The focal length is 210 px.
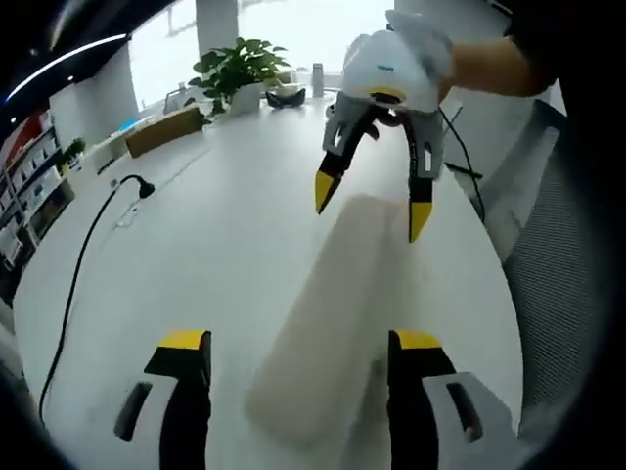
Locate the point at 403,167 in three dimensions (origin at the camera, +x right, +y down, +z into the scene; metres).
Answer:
(0.186, -0.132, 0.347)

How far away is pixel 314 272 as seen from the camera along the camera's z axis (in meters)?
0.194

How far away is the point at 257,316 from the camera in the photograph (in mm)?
163

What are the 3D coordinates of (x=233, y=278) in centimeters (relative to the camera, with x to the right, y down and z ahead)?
(-7.0, 4.0, 19.0)

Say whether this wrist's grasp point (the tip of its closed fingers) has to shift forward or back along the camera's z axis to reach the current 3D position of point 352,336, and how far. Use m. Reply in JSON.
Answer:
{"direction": "forward", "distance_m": 0.024}

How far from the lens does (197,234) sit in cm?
23.4

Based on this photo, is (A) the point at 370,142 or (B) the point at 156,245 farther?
(A) the point at 370,142

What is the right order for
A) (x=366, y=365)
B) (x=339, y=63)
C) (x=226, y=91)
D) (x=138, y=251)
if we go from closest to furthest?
(x=366, y=365)
(x=138, y=251)
(x=226, y=91)
(x=339, y=63)

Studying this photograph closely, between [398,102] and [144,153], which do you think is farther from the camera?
[144,153]

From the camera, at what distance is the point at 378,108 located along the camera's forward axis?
15.6 centimetres

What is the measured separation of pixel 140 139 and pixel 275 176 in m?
0.624

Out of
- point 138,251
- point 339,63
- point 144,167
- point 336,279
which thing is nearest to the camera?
point 336,279

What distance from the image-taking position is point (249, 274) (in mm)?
193

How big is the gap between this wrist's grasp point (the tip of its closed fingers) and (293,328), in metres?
0.040

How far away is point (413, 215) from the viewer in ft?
0.582

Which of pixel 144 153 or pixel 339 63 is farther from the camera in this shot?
pixel 339 63

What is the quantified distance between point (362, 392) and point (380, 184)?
280 mm

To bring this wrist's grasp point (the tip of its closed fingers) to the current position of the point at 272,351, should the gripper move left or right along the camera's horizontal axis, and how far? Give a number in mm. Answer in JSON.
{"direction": "left", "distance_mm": 23}

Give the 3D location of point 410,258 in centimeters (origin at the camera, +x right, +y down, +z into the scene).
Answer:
(11.2, 2.2, 20.1)

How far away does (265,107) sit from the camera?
0.804m

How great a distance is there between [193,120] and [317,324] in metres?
0.778

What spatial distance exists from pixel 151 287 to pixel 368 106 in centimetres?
28.8

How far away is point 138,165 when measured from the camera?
17.89 inches

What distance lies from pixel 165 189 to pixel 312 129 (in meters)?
0.391

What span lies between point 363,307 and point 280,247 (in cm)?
10.5

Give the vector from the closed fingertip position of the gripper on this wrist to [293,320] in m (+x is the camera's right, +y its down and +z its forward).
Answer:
(-0.007, 0.018, 0.036)

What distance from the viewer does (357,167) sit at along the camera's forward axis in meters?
0.339
